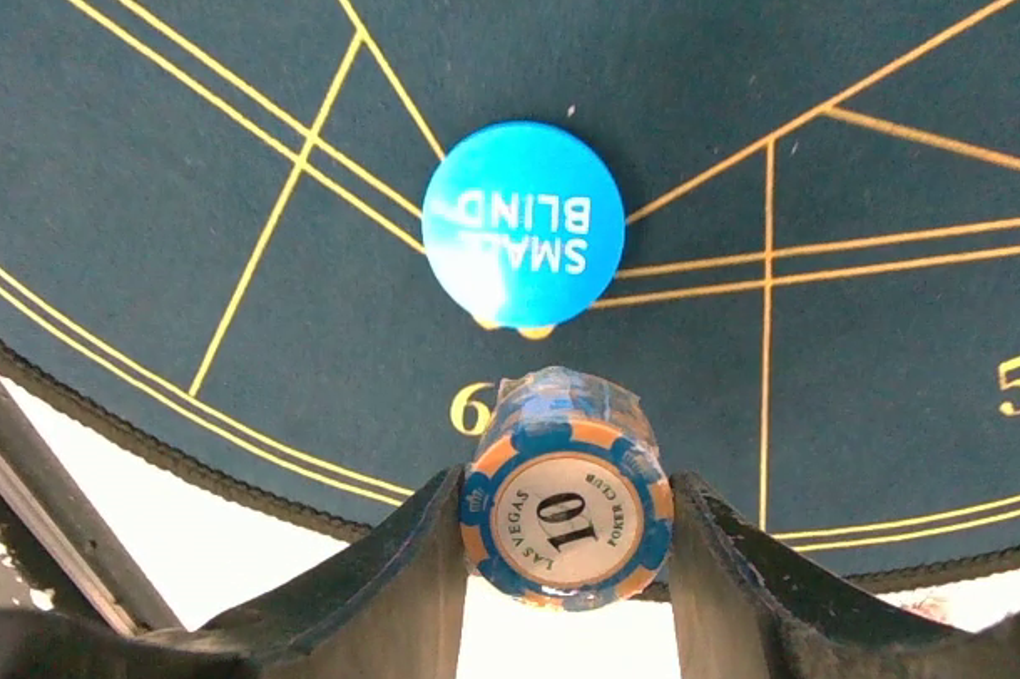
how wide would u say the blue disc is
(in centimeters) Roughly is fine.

5 cm

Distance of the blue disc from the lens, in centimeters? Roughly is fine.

18 cm

